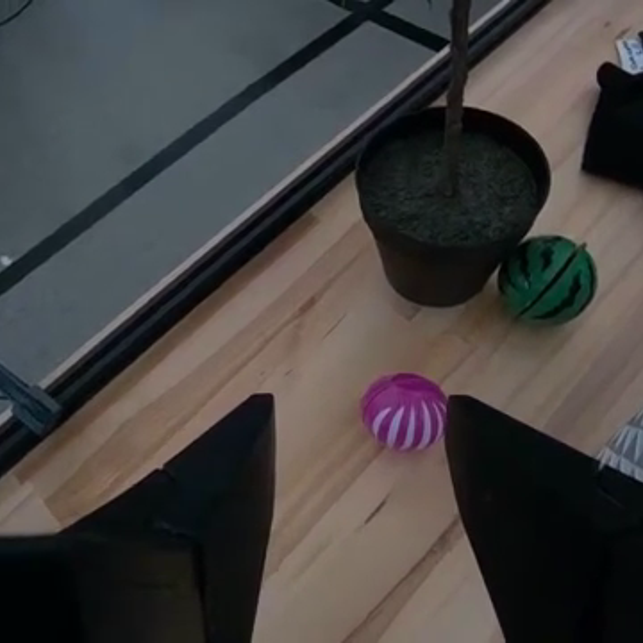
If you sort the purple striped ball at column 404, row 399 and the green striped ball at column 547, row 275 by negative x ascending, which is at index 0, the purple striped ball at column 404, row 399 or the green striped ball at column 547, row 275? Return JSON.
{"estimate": "the green striped ball"}
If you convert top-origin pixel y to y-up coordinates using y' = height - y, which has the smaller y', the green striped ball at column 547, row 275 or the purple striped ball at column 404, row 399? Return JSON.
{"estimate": "the purple striped ball"}
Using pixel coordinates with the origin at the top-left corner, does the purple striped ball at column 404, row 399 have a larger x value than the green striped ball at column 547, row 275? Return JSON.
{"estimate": "no"}
